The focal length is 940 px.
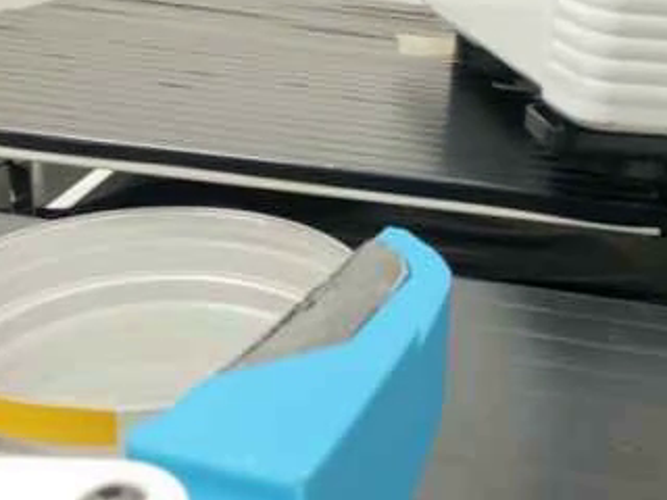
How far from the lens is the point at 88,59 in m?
0.542

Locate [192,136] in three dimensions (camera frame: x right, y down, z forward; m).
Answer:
(-0.060, -0.049, 0.405)

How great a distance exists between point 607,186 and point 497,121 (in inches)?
4.11

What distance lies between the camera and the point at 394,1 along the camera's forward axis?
3.107 feet

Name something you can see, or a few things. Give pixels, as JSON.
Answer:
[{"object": "clear round yellow-banded petri dish", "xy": [119, 298]}]

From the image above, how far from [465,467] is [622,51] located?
16.0cm

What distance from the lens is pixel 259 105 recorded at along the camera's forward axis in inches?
18.43

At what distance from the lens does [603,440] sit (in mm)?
201

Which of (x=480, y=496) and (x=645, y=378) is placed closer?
(x=480, y=496)

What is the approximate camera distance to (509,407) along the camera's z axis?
0.691ft

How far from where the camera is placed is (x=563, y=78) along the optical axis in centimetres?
31.4

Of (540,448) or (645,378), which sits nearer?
(540,448)

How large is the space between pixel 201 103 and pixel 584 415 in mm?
300

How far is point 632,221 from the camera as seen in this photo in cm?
37.0

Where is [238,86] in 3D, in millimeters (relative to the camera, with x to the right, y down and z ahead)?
(-51, -88, 505)

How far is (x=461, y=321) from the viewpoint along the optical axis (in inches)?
9.77

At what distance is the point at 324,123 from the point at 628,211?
153 millimetres

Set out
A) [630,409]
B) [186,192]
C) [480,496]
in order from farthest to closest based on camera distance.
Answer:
[186,192] > [630,409] > [480,496]
